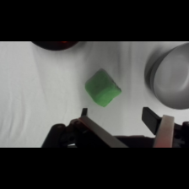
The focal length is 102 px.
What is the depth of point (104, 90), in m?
0.29
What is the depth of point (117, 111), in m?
0.36
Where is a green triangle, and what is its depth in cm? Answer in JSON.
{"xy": [102, 88], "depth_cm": 29.2}
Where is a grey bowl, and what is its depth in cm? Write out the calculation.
Pixel: (170, 76)
Opposite edges: (169, 51), (169, 106)
Apparent size = 106 − 51 = 55 px
Real size ≈ 15.8 cm
Depth = focal length × real size ÷ apparent size = 102 × 15.8 ÷ 55 = 29.3 cm
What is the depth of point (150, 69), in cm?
31.3
